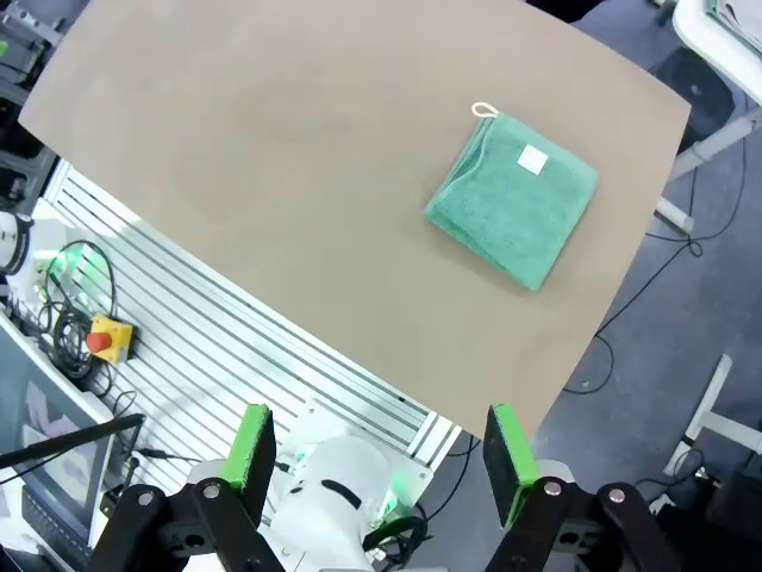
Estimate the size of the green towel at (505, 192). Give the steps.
Actual span ≈ 16.7 cm
Opposite edges: (457, 162), (569, 233)
Span in pixels = √((569 - 457)² + (233 - 162)²) = 133 px
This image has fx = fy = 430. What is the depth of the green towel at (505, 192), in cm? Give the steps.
Distance = focal length × actual span / span in pixels = 430 × 16.7 / 133 = 54.0 cm
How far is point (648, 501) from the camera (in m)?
1.293
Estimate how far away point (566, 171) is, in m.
0.502
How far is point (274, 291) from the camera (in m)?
0.570
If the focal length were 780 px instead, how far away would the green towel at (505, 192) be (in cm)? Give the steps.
Distance = focal length × actual span / span in pixels = 780 × 16.7 / 133 = 97.9 cm
